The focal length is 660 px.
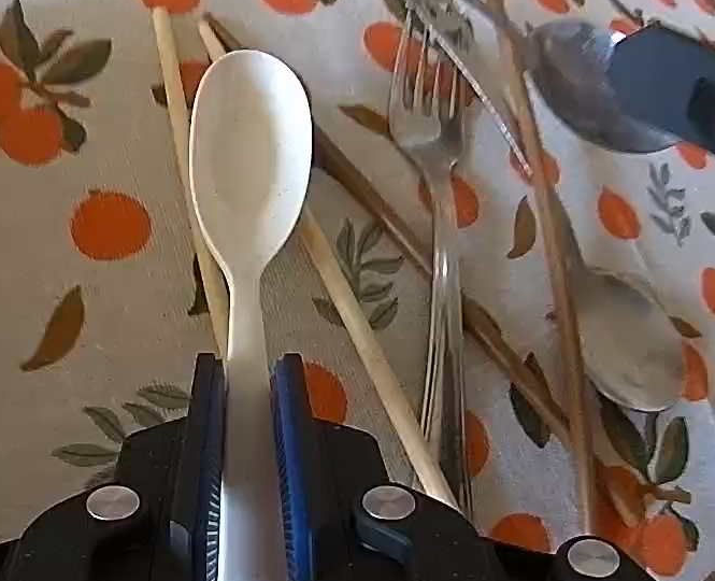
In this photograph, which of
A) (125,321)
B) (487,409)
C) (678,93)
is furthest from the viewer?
(487,409)

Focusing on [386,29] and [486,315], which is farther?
[386,29]

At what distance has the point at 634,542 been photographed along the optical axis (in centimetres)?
17.4

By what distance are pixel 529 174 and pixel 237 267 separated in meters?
0.117

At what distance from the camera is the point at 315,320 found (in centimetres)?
17.2

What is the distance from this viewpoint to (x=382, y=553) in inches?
3.17

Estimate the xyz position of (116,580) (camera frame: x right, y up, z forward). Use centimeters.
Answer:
(-2.7, -3.6, 7.0)

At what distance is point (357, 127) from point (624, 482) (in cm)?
13.7

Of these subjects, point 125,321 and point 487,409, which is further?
point 487,409

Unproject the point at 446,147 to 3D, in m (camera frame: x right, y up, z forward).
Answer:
(0.030, 0.046, 0.211)

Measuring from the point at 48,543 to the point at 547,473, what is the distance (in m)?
0.140

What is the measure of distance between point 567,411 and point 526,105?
0.368 feet

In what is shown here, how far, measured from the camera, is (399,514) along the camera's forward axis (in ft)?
0.271

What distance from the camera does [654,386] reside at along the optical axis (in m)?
0.184

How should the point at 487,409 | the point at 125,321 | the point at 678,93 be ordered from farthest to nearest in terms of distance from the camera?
the point at 487,409
the point at 125,321
the point at 678,93

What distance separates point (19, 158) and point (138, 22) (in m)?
0.065

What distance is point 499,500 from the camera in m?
0.167

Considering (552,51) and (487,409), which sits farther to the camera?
(487,409)

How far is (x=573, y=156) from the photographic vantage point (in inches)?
9.12

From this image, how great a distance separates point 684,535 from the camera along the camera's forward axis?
18.1 cm

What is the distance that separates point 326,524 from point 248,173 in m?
0.099

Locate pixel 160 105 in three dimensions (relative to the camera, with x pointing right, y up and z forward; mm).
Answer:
(-57, 54, 183)

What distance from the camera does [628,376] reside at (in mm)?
184
